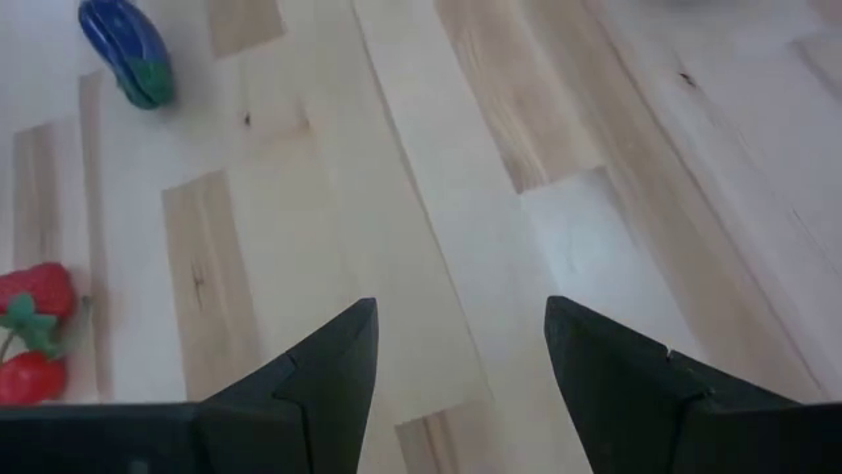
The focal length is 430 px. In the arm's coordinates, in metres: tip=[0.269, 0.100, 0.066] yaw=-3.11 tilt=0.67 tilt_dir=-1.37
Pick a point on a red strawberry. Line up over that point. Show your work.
Red strawberry: at (42, 281)
Going straight down, the gripper lands at: (471, 338)
Offset right in the picture ~ -0.201 m
Offset up in the picture ~ 0.026 m
Picture right, in the arm's axes = (cos(yaw), sin(yaw)) = (cos(-3.11), sin(-3.11)) = (-1.000, -0.032)
Picture up, in the arm's axes = (-sin(yaw), cos(yaw)) = (0.032, -1.000)
Move = offset right * picture right + offset up * picture up = -0.201 * (-1.000, -0.032) + 0.026 * (0.032, -1.000) = (0.202, -0.020) m
Target = tip + move = (0.269, 0.100) + (0.202, -0.020) = (0.471, 0.080) m
Length of the move = sqrt(0.202**2 + (-0.020)**2) = 0.203 m
Lined up before the move (within 0.02 m)? 0.203 >= 0.02, so no
